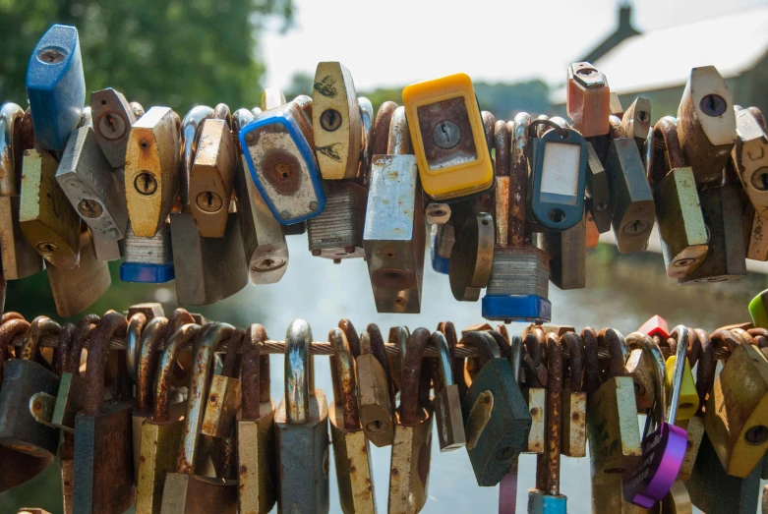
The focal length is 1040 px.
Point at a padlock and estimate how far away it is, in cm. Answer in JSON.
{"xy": [394, 225], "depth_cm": 32.0}
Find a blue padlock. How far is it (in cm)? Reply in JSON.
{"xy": [56, 86], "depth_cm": 34.0}
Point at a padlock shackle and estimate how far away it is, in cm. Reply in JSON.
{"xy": [200, 393], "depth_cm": 36.8}
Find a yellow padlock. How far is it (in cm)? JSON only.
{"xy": [448, 137], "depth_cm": 33.6}
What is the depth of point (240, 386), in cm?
37.8
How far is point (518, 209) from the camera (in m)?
0.353
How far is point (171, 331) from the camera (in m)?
0.391
